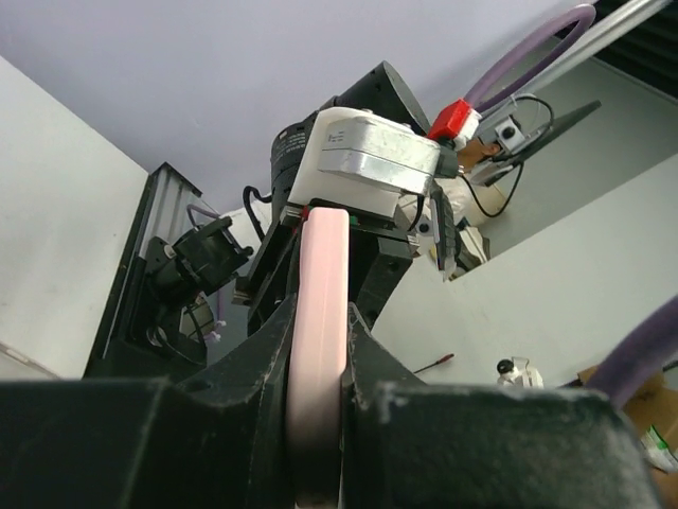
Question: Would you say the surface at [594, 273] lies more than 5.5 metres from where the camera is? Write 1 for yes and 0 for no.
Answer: 0

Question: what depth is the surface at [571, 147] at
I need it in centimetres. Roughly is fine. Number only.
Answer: 300

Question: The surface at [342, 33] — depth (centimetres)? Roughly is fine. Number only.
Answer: 73

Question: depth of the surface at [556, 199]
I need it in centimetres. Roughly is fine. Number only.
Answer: 281

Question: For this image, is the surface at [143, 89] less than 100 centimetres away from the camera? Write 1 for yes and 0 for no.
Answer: 1

